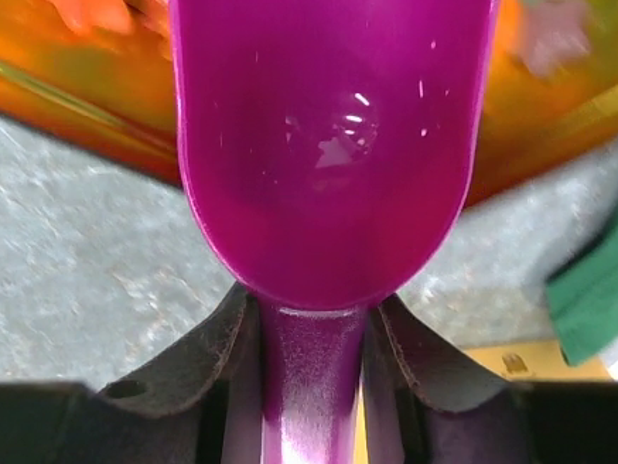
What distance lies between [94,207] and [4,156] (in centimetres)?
3.5

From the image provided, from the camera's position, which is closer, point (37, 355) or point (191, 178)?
point (191, 178)

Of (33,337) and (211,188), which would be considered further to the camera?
(33,337)

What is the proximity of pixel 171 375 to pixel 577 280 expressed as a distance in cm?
30.5

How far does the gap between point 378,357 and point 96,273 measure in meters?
0.158

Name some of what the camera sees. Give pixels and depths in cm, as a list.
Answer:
- purple scoop (340, 108): 10.5 cm

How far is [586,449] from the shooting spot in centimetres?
3.2

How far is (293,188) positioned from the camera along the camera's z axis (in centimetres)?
11.1

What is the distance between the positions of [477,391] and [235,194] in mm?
60

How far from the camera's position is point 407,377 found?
0.264 ft

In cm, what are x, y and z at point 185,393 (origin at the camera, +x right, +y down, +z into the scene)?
(-1.6, 2.1, 7.4)

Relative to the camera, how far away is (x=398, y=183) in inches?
4.26

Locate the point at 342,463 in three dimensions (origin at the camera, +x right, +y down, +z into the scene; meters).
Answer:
(0.008, 0.055, 0.134)

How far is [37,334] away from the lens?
243 mm

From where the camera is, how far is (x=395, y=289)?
0.112 m

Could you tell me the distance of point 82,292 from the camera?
0.755 feet

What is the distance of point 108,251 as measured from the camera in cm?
21.6

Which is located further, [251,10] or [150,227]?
[150,227]
